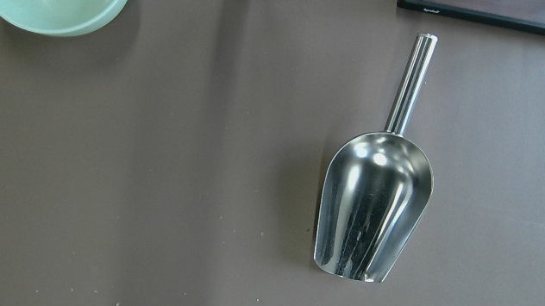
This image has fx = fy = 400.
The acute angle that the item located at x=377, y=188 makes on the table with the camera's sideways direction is 74 degrees.
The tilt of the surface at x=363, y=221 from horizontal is 9 degrees.
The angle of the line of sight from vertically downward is 3 degrees.
